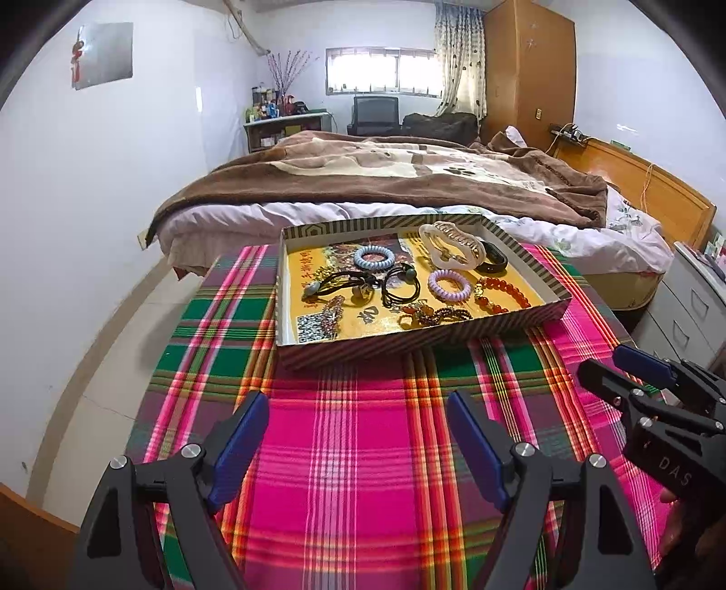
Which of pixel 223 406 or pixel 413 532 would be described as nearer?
pixel 413 532

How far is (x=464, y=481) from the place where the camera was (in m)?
0.163

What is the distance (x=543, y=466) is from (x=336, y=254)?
355mm

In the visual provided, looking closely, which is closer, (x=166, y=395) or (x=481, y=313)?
(x=166, y=395)

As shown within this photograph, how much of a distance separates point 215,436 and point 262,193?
28.58 inches

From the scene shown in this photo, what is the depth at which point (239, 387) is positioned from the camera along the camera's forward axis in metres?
0.224

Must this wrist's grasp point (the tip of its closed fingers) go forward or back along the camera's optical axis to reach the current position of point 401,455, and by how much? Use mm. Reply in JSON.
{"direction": "forward", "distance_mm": 52}

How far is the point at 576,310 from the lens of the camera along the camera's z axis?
11.64 inches

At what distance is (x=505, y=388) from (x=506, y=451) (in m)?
0.171

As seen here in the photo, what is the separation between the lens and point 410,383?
229mm

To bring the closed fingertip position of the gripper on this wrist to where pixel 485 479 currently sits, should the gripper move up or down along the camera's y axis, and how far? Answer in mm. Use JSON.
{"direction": "down", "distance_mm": 17}

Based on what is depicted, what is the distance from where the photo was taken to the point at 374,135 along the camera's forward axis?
224.1 cm

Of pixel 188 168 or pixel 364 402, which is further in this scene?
pixel 188 168

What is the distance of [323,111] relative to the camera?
2.166 m

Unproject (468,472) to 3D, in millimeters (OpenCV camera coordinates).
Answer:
(79, 111, 168)

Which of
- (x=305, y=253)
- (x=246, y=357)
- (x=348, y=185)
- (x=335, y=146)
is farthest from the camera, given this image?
(x=335, y=146)

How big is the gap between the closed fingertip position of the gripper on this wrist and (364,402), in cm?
9.2

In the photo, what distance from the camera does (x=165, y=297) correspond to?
1.155 m

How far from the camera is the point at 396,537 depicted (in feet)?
0.449

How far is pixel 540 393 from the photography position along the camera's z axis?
0.695 feet

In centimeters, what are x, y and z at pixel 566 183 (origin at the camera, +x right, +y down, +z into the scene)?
(106.9, -69.6, 102.7)

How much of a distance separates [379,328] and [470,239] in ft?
0.549

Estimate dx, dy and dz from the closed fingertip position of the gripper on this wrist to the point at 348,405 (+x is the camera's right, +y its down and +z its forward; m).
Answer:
(-0.009, 0.035, 0.084)

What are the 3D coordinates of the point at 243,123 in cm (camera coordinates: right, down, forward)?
(-105.0, -174.7, 190.3)

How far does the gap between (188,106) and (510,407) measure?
2.140 meters

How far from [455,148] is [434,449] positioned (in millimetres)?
2050

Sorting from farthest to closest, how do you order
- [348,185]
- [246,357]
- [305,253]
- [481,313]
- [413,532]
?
[348,185] → [305,253] → [481,313] → [246,357] → [413,532]
